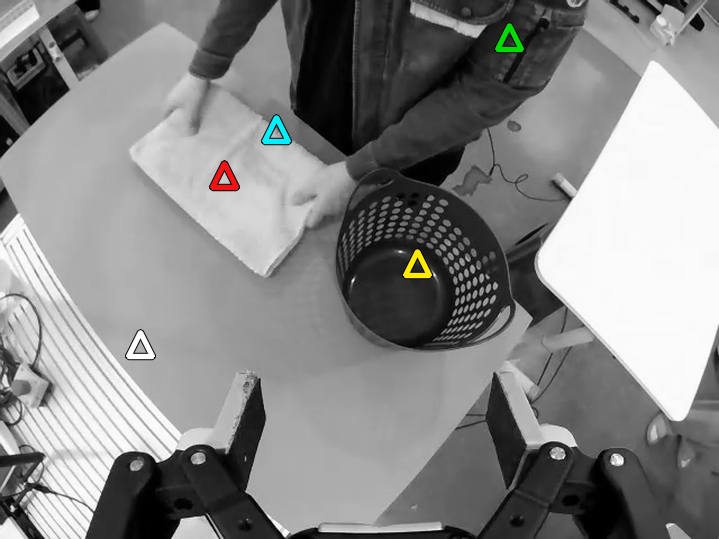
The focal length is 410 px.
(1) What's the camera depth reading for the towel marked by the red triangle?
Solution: approximately 73.8 centimeters
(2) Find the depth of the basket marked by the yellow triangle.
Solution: approximately 75.6 centimeters
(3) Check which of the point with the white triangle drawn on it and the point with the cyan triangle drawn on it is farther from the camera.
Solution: the point with the cyan triangle drawn on it
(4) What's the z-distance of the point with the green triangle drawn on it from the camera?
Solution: approximately 44.1 centimeters
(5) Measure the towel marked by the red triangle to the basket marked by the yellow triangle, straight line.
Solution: approximately 40.6 centimeters
